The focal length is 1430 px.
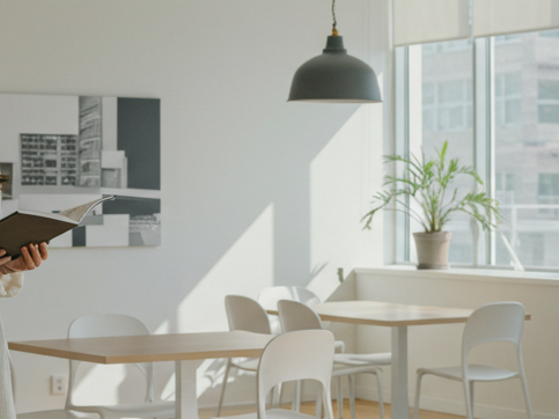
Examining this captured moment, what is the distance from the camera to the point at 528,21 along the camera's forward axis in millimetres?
8370

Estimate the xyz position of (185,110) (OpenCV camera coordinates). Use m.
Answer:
(-0.55, -0.58, 8.48)

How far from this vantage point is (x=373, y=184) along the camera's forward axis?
368 inches

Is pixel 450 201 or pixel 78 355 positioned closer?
pixel 78 355

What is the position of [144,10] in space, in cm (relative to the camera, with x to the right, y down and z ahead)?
(-79, -115, 835)

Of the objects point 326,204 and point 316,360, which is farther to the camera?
point 326,204

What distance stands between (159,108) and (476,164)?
2.01 metres

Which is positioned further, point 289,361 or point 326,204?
point 326,204

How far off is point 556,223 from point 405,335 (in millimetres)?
1482

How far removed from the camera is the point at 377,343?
29.7 ft

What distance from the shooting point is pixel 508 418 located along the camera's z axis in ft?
26.9

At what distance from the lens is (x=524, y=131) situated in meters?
8.55

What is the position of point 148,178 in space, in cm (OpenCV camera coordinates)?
(-76, -18, 830)

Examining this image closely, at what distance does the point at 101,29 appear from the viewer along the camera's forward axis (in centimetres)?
819

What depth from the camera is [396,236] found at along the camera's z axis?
9.36 m

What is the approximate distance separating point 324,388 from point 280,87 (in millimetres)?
3731

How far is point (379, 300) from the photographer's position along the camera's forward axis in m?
9.03

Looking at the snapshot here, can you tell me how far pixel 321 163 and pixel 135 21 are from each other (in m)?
1.55

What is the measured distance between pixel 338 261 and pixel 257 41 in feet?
4.91

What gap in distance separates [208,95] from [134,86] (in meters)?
0.50

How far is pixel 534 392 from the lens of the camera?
809 centimetres
